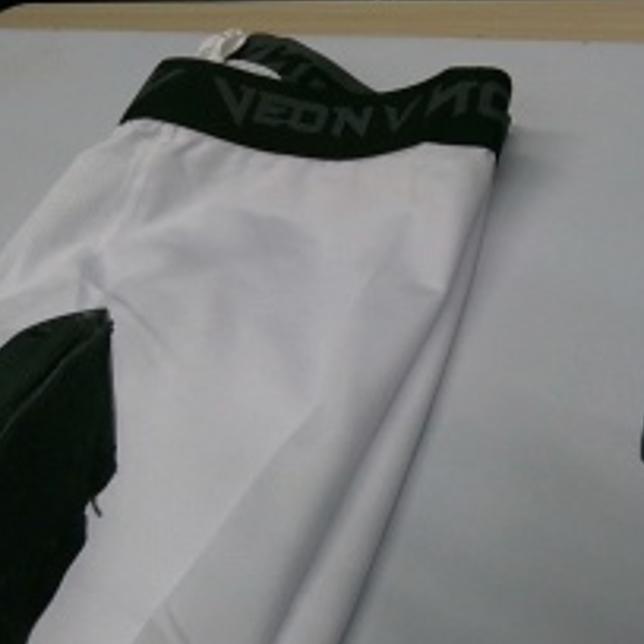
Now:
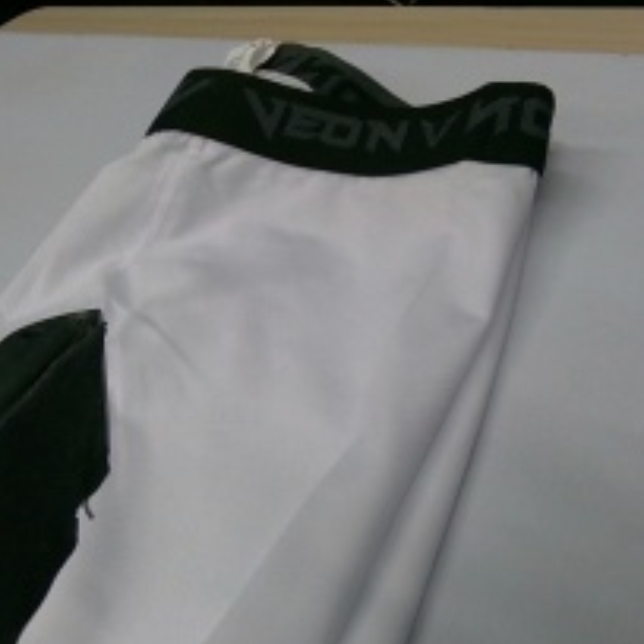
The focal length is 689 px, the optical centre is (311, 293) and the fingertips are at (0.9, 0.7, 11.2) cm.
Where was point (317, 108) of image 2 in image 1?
[285, 96]
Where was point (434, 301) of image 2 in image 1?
[393, 276]
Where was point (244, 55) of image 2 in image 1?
[215, 45]
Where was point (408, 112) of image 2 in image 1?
[373, 97]
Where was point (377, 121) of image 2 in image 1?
[342, 107]
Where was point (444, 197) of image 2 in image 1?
[405, 178]
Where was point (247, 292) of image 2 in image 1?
[216, 271]
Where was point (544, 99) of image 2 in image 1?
[501, 82]
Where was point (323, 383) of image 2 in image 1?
[286, 355]
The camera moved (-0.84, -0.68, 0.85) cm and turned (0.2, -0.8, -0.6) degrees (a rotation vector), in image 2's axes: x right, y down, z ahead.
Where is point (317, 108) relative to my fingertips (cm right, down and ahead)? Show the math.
Same point in image 1: (285, 96)
Lens distortion: small
Without the rotation = (285, 96) rotated by (-0.2, 0.8, 0.6) degrees = (297, 98)
Parallax in x = 297 - 317 = -20 px
Pixels from centre = 297 - 311 = -14 px
Depth = (focal length * move right - pixels from centre * move ahead) / parallax = (689 * (-0.84) - (-14) * 0.85) / (-20) = (-578.76 - (-11.9)) / (-20) = -566.86 / (-20) = 28.3 cm
Right of the camera = (x - centre x) * depth / focal length = (317 - 311) * 28.3 / 689 = 0.2 cm
Down from the camera = (y - centre y) * depth / focal length = (108 - 293) * 28.3 / 689 = -7.6 cm
Offset = (right, down, depth) - fingertips = (0.2, -7.6, 28.3) - (0.9, 0.7, 11.2) = (-0.7, -8.3, 17.1) cm
Would closing now pinch that exact spot? no
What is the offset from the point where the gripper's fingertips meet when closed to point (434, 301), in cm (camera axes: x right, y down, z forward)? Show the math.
Same point in image 1: (393, 276)
Lens distortion: small
Without the rotation = (393, 276) rotated by (-0.2, 0.8, 0.6) degrees = (403, 279)
Parallax in x = 403 - 434 = -31 px
Pixels from centre = 403 - 311 = 92 px
Depth = (focal length * move right - pixels from centre * move ahead) / parallax = (689 * (-0.84) - 92 * 0.85) / (-31) = (-578.76 - 78.2) / (-31) = -656.96 / (-31) = 21.2 cm
Right of the camera = (x - centre x) * depth / focal length = (434 - 311) * 21.2 / 689 = 3.8 cm
Down from the camera = (y - centre y) * depth / focal length = (301 - 293) * 21.2 / 689 = 0.2 cm
Offset = (right, down, depth) - fingertips = (3.8, 0.2, 21.2) - (0.9, 0.7, 11.2) = (2.9, -0.5, 10.0) cm
Would closing now pinch that exact spot? no
